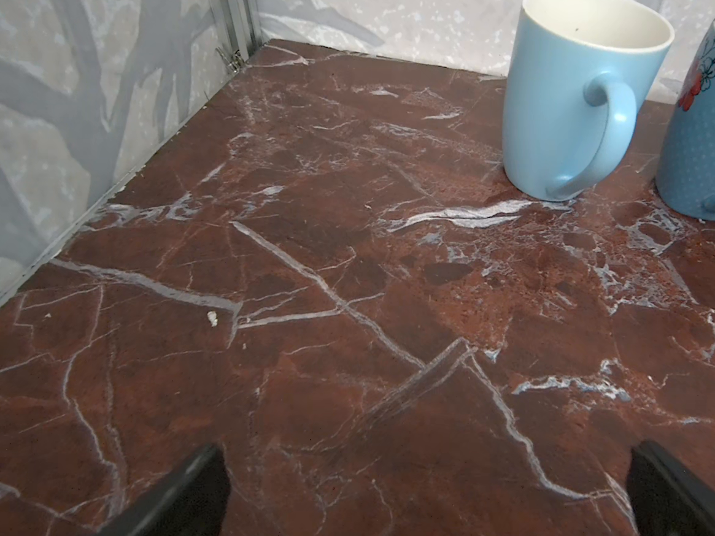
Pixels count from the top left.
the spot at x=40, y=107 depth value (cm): 29.5
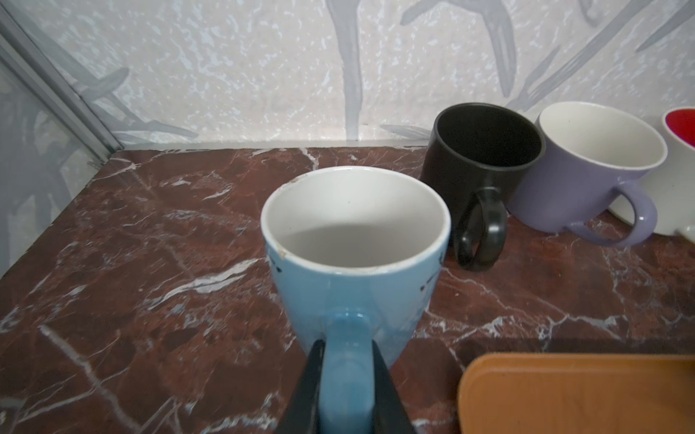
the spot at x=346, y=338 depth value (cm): 7.8
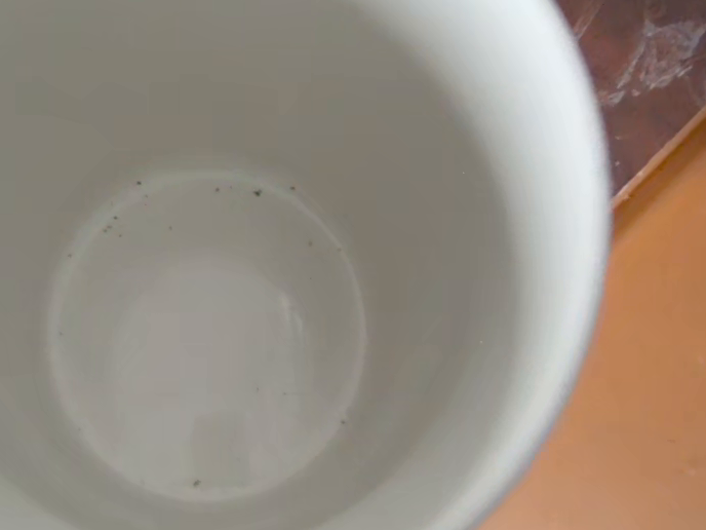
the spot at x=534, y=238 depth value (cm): 8.0
